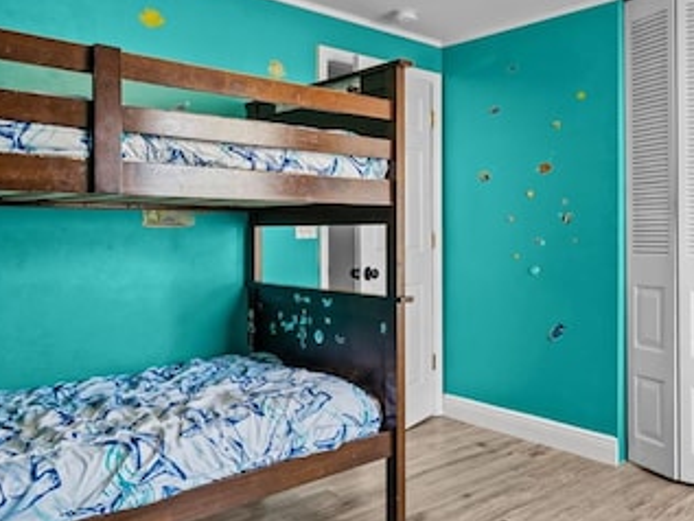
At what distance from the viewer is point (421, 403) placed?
4248mm

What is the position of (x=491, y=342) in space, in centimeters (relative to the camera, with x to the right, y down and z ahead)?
(91, 51, 404)

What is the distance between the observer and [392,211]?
8.48 feet

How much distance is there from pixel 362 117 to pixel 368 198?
42 cm

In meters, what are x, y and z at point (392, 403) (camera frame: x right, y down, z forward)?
(0.19, 0.56, 2.60)

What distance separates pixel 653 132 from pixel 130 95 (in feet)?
8.16

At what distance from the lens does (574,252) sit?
11.6ft

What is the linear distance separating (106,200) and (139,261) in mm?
402

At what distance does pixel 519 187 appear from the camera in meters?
3.82

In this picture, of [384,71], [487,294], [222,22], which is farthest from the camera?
[487,294]

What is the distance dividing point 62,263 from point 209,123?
1198 mm

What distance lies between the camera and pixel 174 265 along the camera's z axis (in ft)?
10.7

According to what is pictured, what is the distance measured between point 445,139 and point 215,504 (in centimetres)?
285

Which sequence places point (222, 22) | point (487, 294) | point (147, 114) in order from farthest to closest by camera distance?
point (487, 294) > point (222, 22) > point (147, 114)

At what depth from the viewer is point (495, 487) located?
3115 millimetres

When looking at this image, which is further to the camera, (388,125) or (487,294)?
(487,294)

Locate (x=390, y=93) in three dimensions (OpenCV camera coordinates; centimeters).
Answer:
(18, -66, 257)

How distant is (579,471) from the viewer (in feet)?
10.7

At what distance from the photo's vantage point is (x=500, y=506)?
2.89 meters

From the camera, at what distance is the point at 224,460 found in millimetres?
2205

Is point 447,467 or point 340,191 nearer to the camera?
point 340,191

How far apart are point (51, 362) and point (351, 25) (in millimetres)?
2361

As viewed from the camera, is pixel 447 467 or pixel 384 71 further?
pixel 447 467
